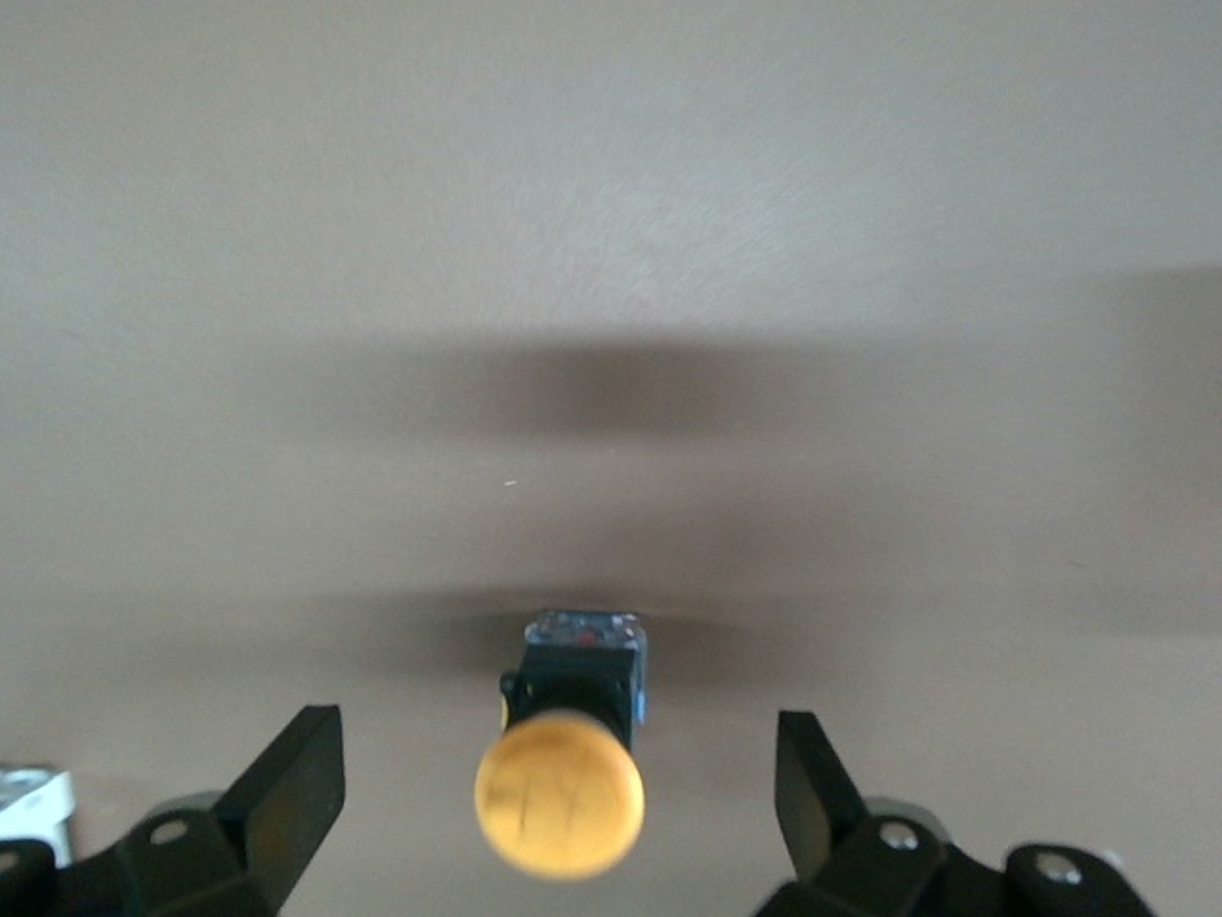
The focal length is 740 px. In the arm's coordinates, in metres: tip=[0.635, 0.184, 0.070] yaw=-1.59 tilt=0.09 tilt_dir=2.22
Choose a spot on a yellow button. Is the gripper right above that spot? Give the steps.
Yellow button: at (566, 767)
Where the gripper would land: (567, 727)
Error right in the picture ≈ 0.000 m
Error up in the picture ≈ -0.007 m
Picture right, in the arm's axes = (cos(yaw), sin(yaw)) = (cos(-1.59), sin(-1.59)) = (-0.019, -1.000)
Picture up, in the arm's axes = (-sin(yaw), cos(yaw)) = (1.000, -0.019)
Move = error right × picture right + error up × picture up = 0.000 × (-0.019, -1.000) + (-0.007) × (1.000, -0.019) = (-0.007, 0.000) m
Goal = tip + move = (0.635, 0.184) + (-0.007, 0.000) = (0.628, 0.184) m
Length of the move = √((-0.007)² + 0.000²) = 0.007 m
Lined up (within 0.02 m)? 0.007 < 0.02, so yes
